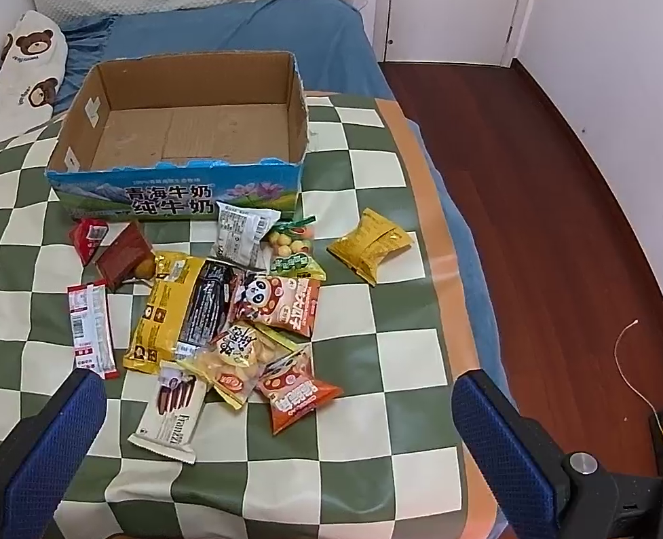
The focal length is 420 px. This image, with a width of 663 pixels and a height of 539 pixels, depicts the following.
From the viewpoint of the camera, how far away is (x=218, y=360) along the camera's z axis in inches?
15.62

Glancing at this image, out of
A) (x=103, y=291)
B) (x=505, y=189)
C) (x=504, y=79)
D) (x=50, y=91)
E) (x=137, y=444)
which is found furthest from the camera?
(x=504, y=79)

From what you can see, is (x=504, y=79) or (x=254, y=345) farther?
(x=504, y=79)

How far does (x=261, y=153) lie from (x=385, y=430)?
1.369ft

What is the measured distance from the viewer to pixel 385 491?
0.35 metres

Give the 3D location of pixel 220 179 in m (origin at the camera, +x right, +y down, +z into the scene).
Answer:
(-0.131, -0.107, 0.479)

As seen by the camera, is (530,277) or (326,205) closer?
(326,205)

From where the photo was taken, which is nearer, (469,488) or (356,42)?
(469,488)

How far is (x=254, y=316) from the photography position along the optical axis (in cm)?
42.3

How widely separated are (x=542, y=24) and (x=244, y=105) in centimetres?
198.3

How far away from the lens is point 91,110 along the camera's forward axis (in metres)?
0.56

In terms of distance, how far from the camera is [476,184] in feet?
5.43

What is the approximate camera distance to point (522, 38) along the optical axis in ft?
6.46

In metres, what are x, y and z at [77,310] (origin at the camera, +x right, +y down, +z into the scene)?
(-0.294, 0.051, 0.426)

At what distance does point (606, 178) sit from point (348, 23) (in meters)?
1.35

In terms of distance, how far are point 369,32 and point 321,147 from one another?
1.63m

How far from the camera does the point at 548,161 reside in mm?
1775

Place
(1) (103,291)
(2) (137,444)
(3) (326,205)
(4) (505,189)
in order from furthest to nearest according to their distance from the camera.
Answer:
1. (4) (505,189)
2. (3) (326,205)
3. (1) (103,291)
4. (2) (137,444)

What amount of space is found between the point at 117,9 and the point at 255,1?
0.66 meters

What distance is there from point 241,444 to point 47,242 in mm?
431

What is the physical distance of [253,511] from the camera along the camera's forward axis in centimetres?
32.4

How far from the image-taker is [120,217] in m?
0.53

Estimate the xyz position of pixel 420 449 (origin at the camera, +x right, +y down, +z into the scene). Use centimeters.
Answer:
(9.1, 17.7, 38.4)
